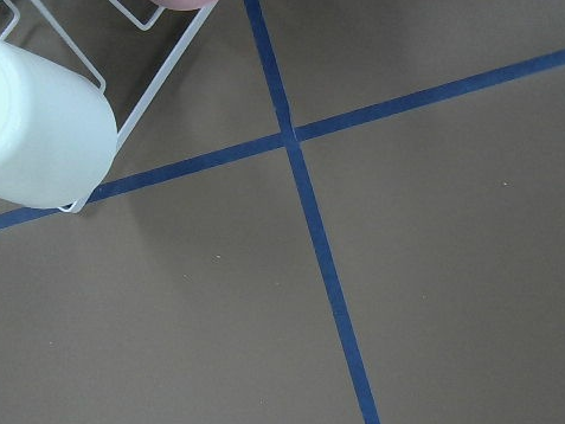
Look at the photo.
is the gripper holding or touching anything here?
nothing, no gripper in view
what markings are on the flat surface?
Two straight blue lines cross each other on it.
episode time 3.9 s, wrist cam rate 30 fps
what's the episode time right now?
The episode time is 3.9 s.
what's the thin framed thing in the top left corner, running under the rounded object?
a white wire rack
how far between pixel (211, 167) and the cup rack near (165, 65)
Roughly 0.073 m.
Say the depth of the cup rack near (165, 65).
About 0.363 m from the camera.
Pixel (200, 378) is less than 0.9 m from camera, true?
yes
